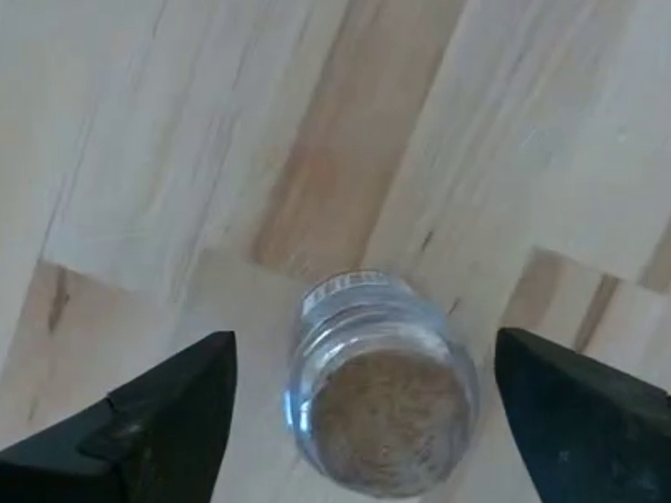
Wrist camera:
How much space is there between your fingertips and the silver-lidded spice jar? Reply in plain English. It's 1.3 centimeters.
